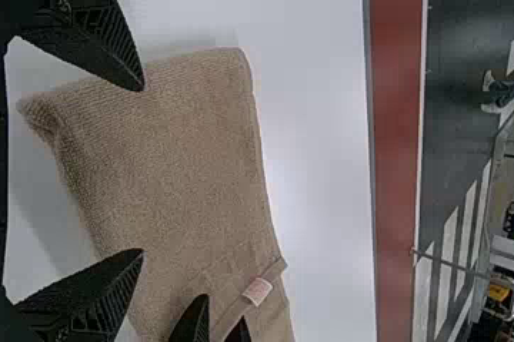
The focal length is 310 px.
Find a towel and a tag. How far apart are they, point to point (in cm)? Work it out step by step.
Towel: pixel (156, 148), depth ≈ 23.9 cm
Tag: pixel (259, 288), depth ≈ 33.7 cm
Offset in the image plane ≈ 16.5 cm
Depth offset = 33.7 - 23.9 = 9.8 cm
Straight-line distance = sqrt(offset in the image plane^2 + depth offset^2) = sqrt(16.5^2 + 9.8^2) = 19.2 cm
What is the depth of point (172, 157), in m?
0.250
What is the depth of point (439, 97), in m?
3.009
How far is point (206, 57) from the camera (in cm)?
25.3
